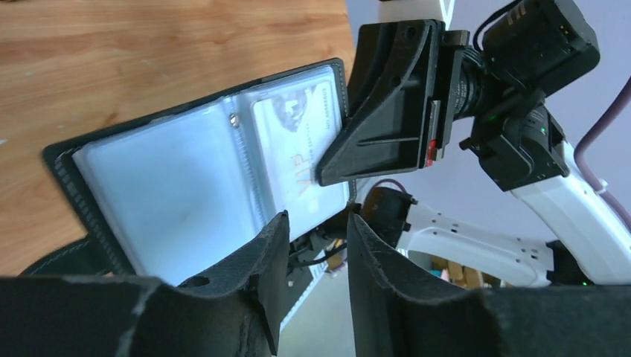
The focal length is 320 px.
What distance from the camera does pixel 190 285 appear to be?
0.222ft

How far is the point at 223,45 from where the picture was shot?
37.8 cm

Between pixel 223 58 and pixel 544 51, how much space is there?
31.8cm

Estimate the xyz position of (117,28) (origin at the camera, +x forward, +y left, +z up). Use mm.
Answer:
(280, 179, 135)

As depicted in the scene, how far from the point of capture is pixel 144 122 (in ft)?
0.435

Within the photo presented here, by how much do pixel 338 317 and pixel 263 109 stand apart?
0.535 meters

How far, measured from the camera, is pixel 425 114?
221 millimetres

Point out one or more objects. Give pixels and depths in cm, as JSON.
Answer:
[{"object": "whitish credit card", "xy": [298, 145], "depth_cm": 18.5}]

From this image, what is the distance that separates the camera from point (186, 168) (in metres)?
0.144

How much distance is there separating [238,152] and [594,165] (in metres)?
0.679

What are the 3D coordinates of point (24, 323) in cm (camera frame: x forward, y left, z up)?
(3.1, 2.9, -1.4)

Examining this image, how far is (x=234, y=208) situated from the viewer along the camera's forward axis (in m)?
0.170

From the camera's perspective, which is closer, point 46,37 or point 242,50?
point 46,37

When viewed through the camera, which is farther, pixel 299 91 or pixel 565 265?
pixel 565 265

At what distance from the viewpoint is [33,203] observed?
9.16 inches

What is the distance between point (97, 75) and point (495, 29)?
324 mm

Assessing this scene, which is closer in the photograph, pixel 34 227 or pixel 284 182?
pixel 284 182

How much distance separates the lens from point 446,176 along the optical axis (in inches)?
28.95
